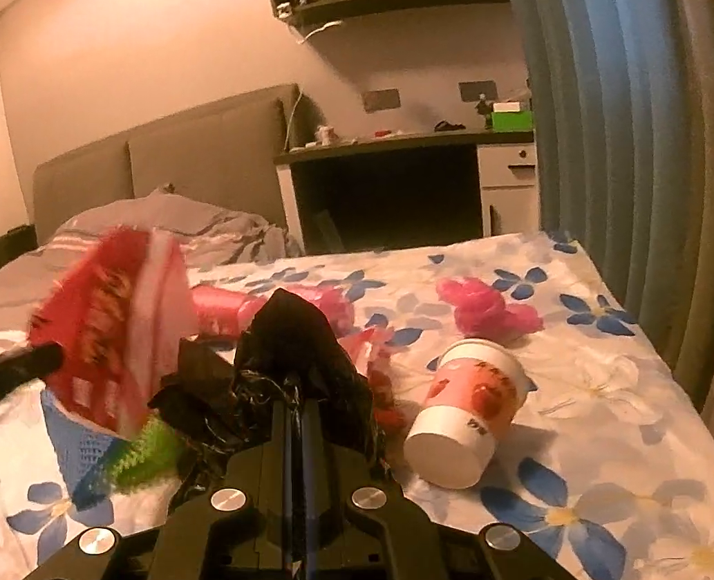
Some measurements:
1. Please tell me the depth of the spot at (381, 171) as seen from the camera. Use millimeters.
About 1684 millimeters.
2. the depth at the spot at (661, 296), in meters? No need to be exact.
The camera is 0.54 meters from the spot at (661, 296).
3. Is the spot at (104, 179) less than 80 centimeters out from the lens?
nope
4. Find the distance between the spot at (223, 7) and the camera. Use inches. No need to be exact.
Depth: 69 inches.
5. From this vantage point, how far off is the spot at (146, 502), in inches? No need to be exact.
The spot at (146, 502) sits about 10 inches away.
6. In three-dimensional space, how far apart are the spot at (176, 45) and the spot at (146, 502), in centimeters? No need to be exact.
That's roughly 232 centimeters.
